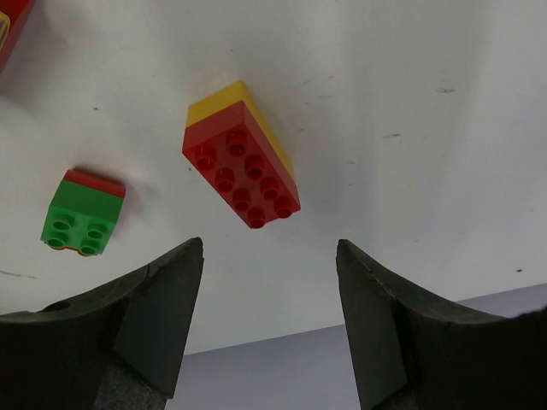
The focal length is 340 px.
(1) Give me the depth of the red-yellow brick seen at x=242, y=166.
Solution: 155 millimeters
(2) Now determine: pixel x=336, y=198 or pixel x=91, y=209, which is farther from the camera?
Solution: pixel x=336, y=198
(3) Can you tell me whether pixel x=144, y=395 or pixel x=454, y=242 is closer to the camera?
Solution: pixel x=144, y=395
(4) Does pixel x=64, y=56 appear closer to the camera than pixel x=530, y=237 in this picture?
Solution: yes
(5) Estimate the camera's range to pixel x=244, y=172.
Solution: 157 millimeters
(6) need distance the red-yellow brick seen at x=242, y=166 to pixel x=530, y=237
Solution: 286 millimeters
